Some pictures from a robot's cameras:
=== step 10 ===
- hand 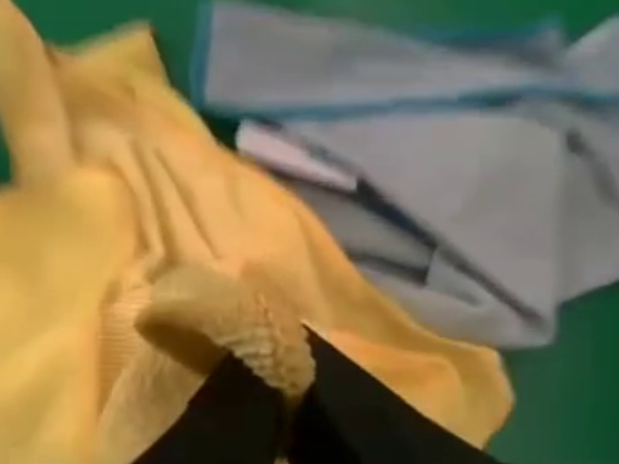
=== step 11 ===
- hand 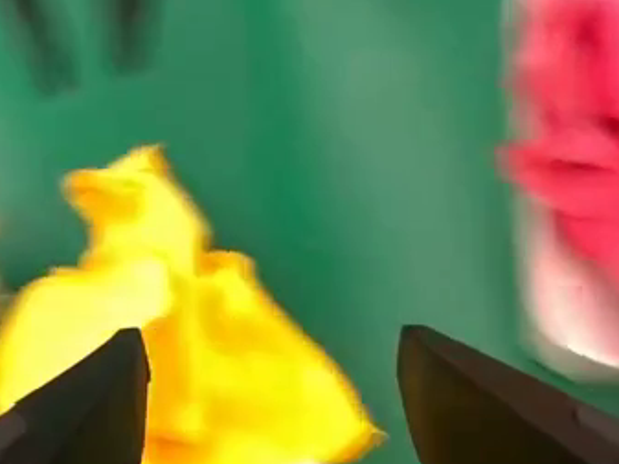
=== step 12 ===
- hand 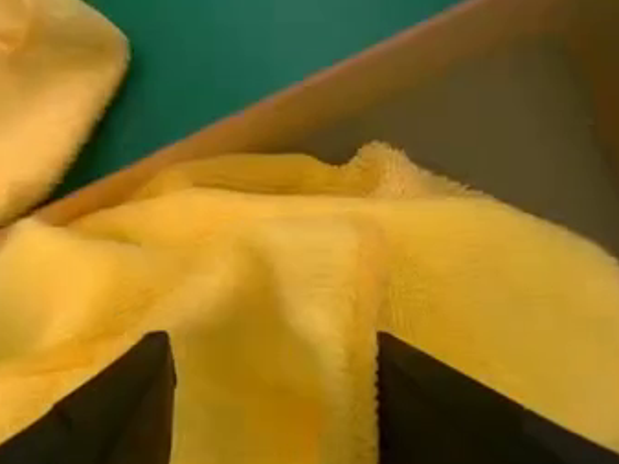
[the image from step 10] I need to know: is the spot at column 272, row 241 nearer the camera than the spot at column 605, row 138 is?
Yep
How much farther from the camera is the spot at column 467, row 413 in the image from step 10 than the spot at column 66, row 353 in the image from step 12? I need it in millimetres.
102 mm
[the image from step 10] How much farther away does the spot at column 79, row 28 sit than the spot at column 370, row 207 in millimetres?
Roughly 40 mm
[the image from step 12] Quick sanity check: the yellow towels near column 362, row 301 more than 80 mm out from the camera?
Yep
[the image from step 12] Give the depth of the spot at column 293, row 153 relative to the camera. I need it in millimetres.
Roughly 210 mm
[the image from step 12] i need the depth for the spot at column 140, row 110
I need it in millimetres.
Roughly 214 mm
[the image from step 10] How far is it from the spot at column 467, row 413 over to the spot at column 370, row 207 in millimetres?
Roughly 85 mm
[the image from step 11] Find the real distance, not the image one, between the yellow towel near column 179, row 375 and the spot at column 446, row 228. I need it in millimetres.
Roughly 175 mm
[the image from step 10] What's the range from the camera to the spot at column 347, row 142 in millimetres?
Roughly 252 mm
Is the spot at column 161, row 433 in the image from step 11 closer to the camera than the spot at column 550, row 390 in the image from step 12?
Nope
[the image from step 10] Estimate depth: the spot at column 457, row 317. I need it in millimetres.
Roughly 224 mm
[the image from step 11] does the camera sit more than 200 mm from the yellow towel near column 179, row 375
Yep
